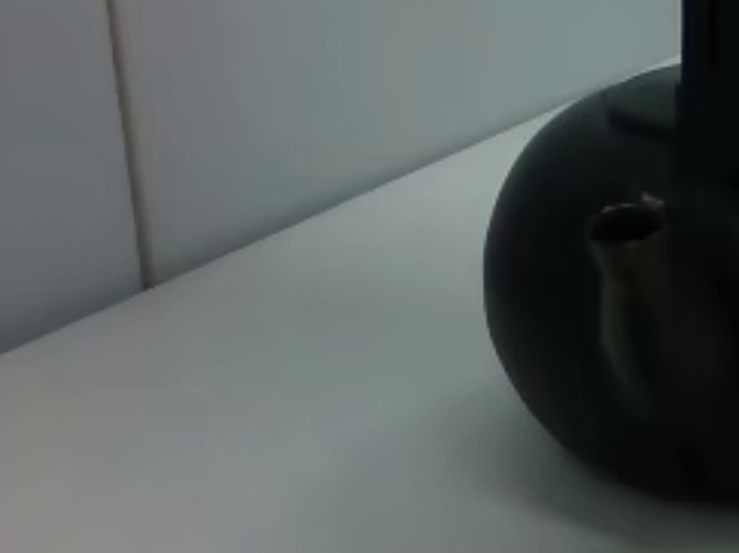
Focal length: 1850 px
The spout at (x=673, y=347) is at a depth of 38 centimetres.
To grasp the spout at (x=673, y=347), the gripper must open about 3 centimetres.
